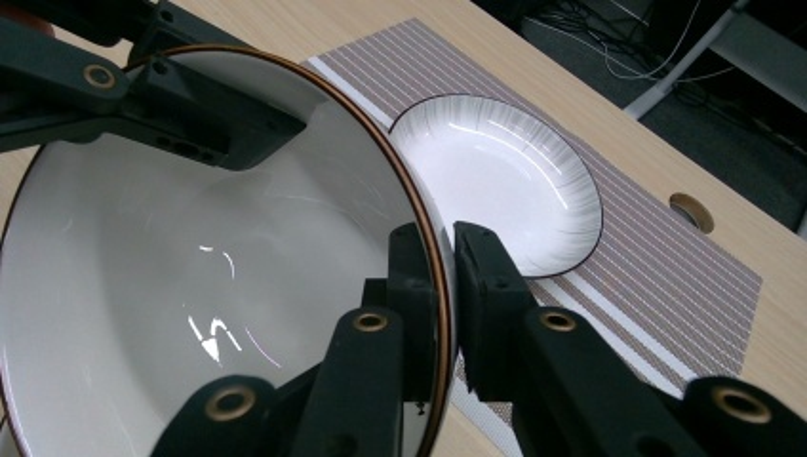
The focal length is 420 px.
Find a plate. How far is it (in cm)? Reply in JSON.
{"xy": [503, 172], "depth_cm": 36.3}
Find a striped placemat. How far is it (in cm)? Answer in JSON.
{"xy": [663, 290], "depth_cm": 34.4}
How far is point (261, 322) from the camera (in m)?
0.130
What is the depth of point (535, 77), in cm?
47.7
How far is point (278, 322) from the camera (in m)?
0.129
